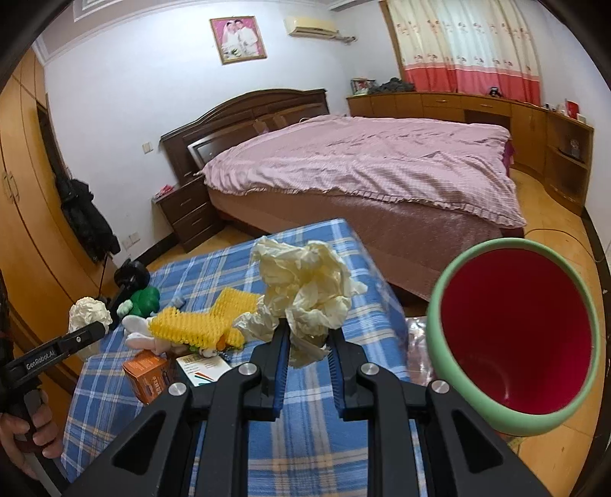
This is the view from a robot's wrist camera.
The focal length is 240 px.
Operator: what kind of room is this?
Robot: a bedroom
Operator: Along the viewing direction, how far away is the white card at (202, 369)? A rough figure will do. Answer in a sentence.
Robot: It's 21 centimeters away.
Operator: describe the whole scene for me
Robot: A gripper holds a crumpled cream-coloured piece of paper or similar material above a surface covered with a blue plaid cloth. A small pile of items, including a yellow bumpy one and an orange box, sits on the left of the cloth, and a green-rimmed bucket with a red inside is on the right. Behind them are a large bed with a pink cover, wooden furniture and a curtained window.
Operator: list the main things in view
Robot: bed, bucket, crumpled paper, yellow bumpy item, orange box, gripper, nightstand, curtains, air conditioner
